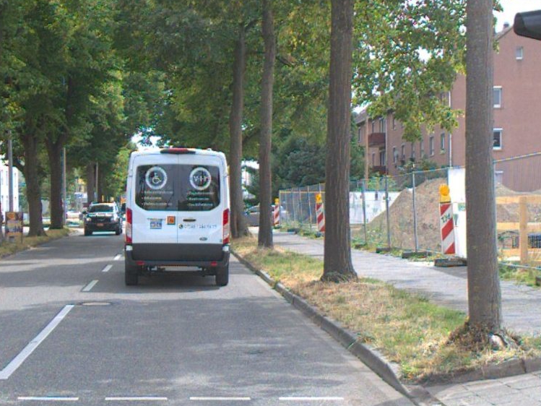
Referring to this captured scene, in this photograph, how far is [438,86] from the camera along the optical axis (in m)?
21.6

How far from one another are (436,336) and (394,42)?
35.3ft

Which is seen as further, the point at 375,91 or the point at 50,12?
the point at 50,12

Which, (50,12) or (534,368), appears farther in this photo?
(50,12)

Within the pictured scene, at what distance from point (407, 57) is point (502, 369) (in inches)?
440

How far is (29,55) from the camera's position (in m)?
40.9

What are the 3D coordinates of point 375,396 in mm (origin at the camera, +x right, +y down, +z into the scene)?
(860, 1513, 9658)

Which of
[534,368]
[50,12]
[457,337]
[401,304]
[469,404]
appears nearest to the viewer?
[469,404]

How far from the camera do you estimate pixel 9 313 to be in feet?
55.1

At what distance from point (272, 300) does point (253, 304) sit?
1.03 m

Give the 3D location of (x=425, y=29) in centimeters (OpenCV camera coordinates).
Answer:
(243, -258, 1849)

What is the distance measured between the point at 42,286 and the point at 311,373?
12468 millimetres

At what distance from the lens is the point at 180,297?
64.6ft

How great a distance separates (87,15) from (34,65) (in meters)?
3.35

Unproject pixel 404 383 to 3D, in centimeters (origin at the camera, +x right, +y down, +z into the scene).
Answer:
(115, 148, 1012)

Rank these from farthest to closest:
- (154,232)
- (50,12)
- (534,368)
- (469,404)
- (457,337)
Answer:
(50,12) > (154,232) > (457,337) > (534,368) > (469,404)

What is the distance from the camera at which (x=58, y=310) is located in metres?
17.2

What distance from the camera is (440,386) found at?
9889 millimetres

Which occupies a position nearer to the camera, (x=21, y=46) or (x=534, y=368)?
(x=534, y=368)

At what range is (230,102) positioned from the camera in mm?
49094

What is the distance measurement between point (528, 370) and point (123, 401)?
11.2ft

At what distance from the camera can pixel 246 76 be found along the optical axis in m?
48.2

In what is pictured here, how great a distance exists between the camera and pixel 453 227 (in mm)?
24722
